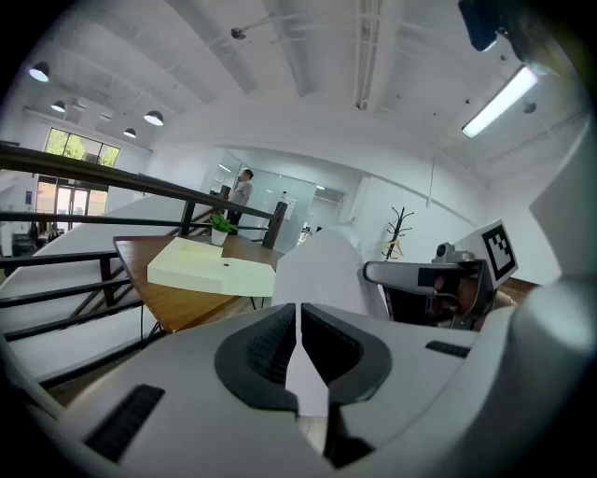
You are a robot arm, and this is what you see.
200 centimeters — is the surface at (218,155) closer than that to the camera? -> No
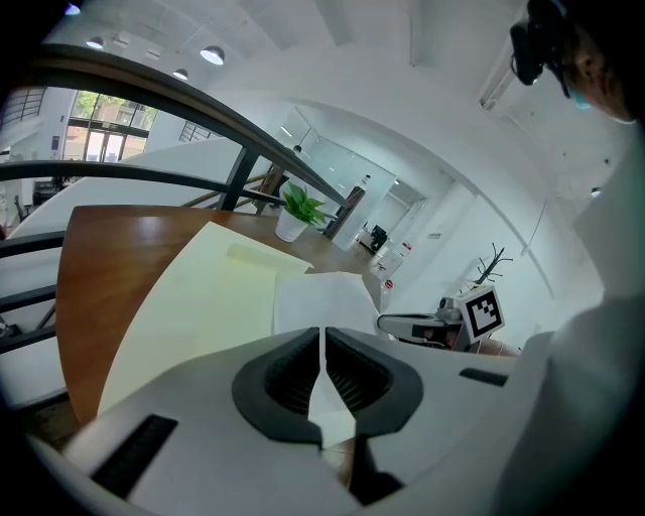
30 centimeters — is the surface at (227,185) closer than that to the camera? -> No
